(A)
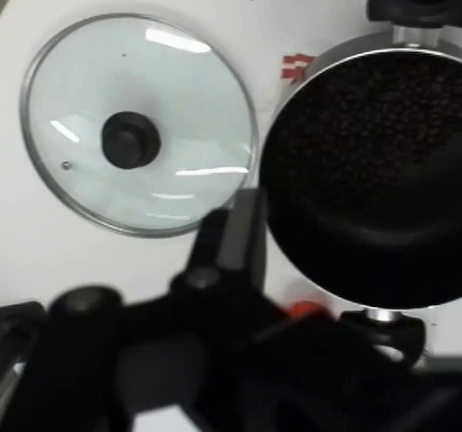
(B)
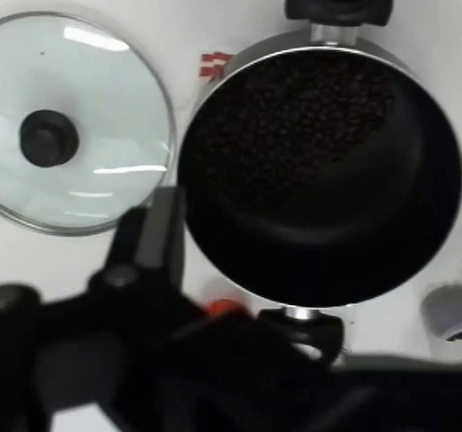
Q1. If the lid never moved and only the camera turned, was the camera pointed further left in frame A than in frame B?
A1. yes

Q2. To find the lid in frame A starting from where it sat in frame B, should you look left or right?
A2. right

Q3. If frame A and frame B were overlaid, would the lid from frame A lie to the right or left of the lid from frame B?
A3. right

